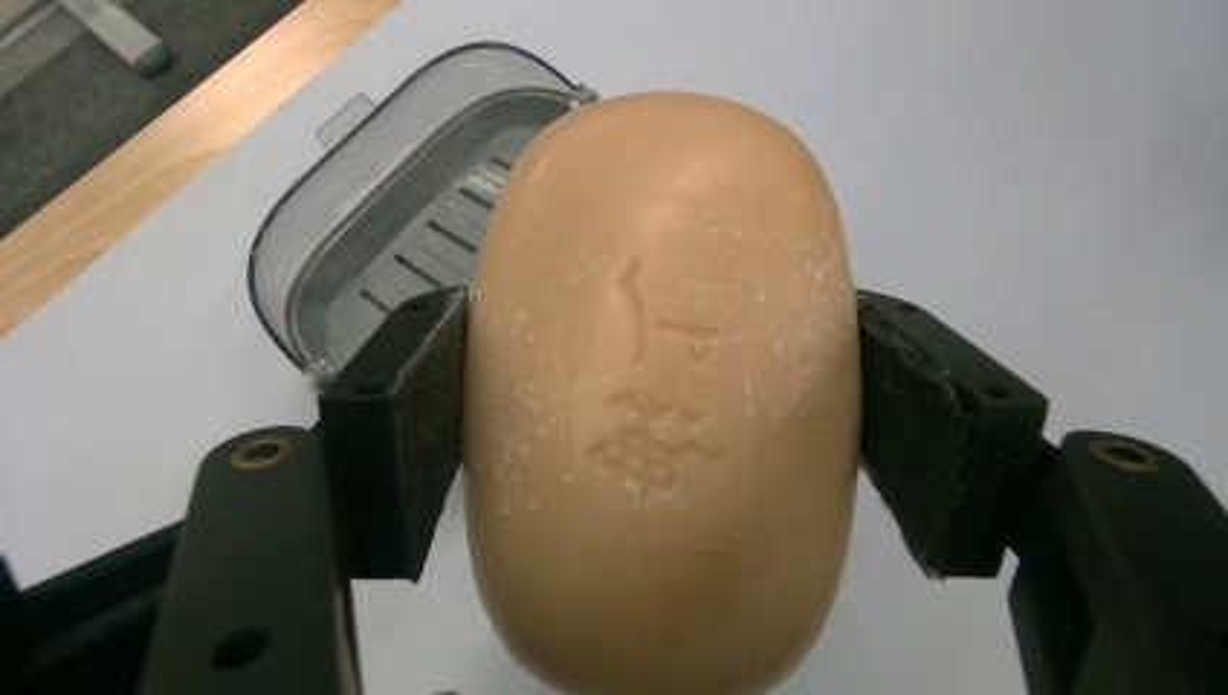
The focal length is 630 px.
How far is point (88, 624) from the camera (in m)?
0.06
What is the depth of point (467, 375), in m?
0.10
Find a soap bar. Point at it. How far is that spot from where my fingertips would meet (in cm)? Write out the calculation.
Where the fingertips would meet: pixel (642, 320), depth ≈ 10.8 cm
Soap bar: pixel (661, 383), depth ≈ 8.1 cm
Ahead = object depth - fingertip depth = 8.1 - 10.8 = -2.7 cm
Right of the fingertips ≈ 0.1 cm
Down from the fingertips ≈ 0.9 cm
Distance = √(ahead² + right² + down²) = √((-2.7)² + 0.1² + 0.9²) = 2.8 cm
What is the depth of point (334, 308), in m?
0.21
